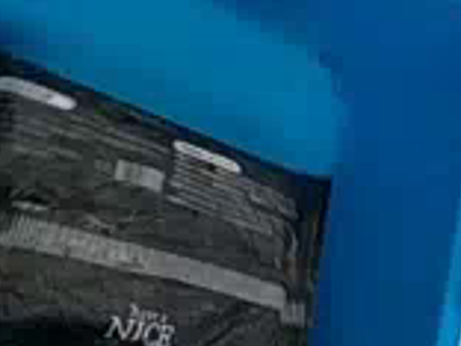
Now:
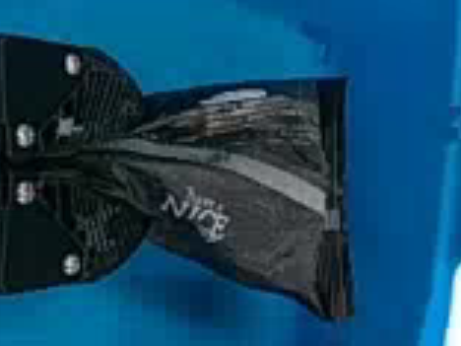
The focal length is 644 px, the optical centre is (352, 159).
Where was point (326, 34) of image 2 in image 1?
[344, 66]
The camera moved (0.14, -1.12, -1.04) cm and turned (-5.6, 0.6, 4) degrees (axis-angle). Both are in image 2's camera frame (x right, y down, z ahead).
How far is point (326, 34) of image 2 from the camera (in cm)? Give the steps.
In image 1: (344, 66)
Lens distortion: small
Without the rotation = (344, 66) rotated by (5.6, -0.6, -4) degrees = (328, 2)
Disparity in y = 2 - 34 = -32 px
Pixels from centre = 2 - 159 = -157 px
Depth = (focal length · move down - pixels from centre · move ahead) / disparity = (644 · (-1.12) - (-157) · (-1.04)) / (-32) = (-721.28 - 163.28) / (-32) = -884.56 / (-32) = 27.6 cm
